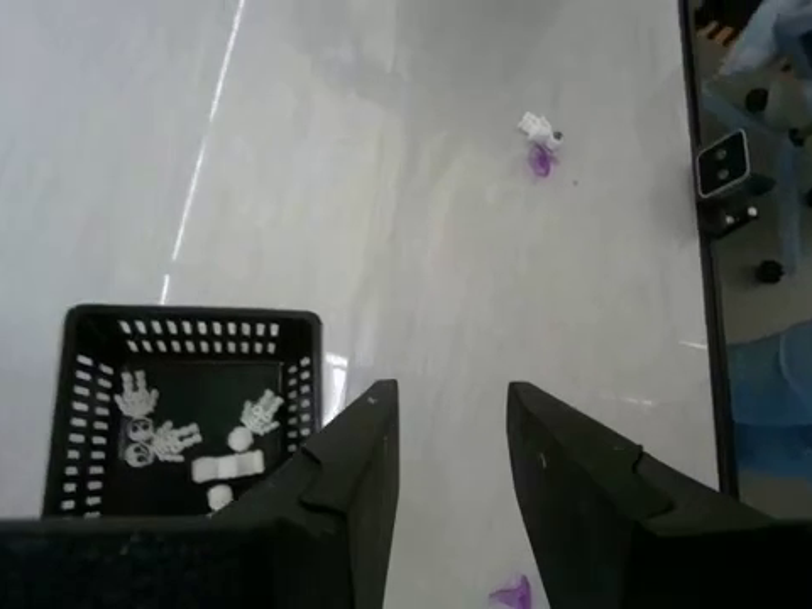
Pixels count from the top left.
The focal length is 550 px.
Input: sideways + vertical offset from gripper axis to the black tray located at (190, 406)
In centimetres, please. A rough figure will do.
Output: 12 centimetres left, then 9 centimetres down
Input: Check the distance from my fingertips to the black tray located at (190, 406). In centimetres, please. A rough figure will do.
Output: 22 centimetres
